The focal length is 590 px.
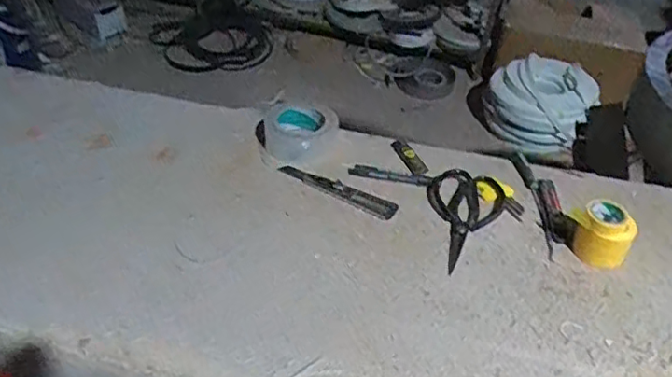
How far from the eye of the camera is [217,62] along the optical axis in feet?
8.383

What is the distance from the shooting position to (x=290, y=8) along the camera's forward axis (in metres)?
2.500

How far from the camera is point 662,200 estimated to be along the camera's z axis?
2.769 feet

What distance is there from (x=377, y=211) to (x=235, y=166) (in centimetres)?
22.8

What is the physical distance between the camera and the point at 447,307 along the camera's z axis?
2.356 feet

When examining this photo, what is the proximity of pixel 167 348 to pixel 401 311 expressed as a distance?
0.281 m

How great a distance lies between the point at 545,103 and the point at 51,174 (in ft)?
6.085

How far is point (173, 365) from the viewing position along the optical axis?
66.5 centimetres

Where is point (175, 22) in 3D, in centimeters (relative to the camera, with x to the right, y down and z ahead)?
(-58.3, -60.0, 214.2)

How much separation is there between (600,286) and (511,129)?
1.726 m

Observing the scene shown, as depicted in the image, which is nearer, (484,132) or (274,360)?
(274,360)

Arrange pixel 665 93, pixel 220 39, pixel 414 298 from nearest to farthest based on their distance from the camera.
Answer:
pixel 414 298
pixel 665 93
pixel 220 39

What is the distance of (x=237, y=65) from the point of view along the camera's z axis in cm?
253.8

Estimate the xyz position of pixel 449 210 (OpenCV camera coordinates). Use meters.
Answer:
(0.161, 0.031, 0.839)

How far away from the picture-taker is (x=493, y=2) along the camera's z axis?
2660 mm

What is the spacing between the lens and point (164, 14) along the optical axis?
2.053 m

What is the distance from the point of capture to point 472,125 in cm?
286.9

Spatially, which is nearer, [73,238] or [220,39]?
[73,238]

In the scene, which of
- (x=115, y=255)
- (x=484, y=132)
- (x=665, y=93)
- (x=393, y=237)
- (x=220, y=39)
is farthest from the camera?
(x=484, y=132)

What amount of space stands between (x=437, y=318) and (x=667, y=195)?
41.0 cm

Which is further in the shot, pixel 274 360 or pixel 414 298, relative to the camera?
pixel 414 298

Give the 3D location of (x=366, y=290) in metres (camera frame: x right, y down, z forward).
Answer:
(0.038, 0.128, 0.739)

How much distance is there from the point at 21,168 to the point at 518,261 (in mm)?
900
